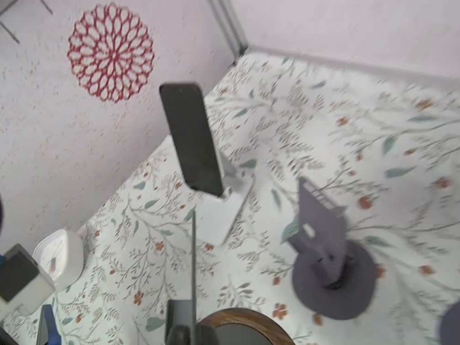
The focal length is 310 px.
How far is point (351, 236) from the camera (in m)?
0.344
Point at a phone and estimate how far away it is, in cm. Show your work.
Position in the image: (180, 94)
Opposite edges: (178, 83), (204, 192)
Span in pixels = √((204 - 178)² + (192 - 83)²) = 112 px
Real span ≈ 14.4 cm
Depth = focal length × real span / span in pixels = 310 × 14.4 / 112 = 39.9 cm
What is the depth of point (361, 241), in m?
0.335
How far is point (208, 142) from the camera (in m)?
0.379
